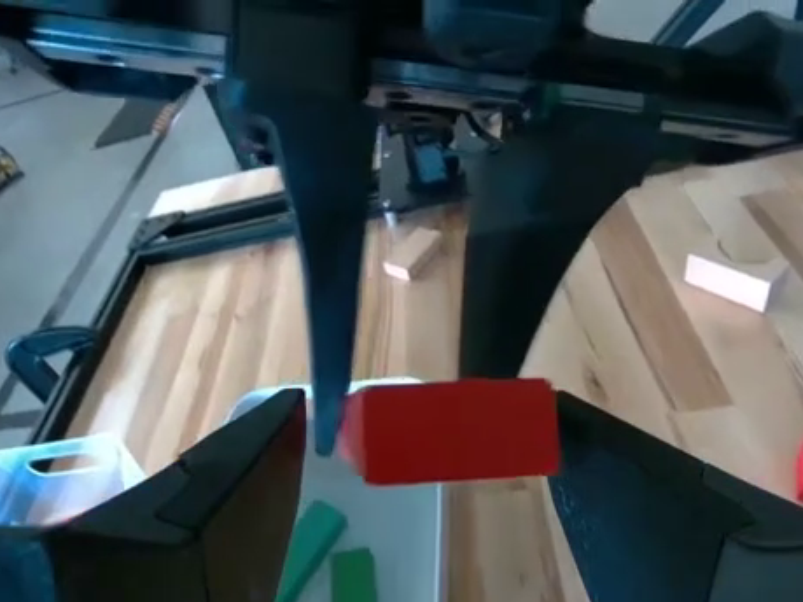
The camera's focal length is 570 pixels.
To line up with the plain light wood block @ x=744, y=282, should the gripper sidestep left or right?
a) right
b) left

a

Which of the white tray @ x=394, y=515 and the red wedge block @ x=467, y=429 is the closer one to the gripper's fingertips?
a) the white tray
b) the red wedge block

b

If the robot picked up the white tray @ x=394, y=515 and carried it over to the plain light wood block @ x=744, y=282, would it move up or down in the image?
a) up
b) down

a

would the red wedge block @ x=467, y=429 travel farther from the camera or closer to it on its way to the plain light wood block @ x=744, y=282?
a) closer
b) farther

b

